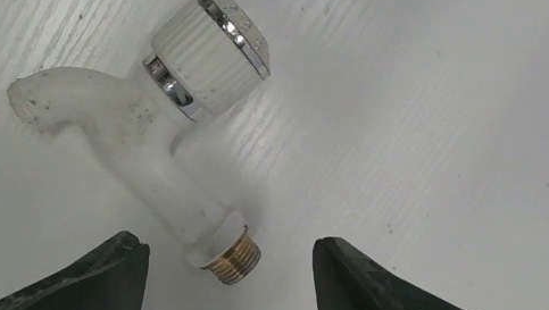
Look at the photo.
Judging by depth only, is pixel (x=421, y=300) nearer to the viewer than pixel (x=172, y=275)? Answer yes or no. Yes.
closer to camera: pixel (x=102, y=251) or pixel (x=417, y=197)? Pixel (x=102, y=251).
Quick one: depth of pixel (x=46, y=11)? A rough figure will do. Approx. 18 centimetres.
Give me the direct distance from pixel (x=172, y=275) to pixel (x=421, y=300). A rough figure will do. Approx. 13 centimetres.
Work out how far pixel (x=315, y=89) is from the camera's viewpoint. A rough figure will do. Approx. 21 centimetres.
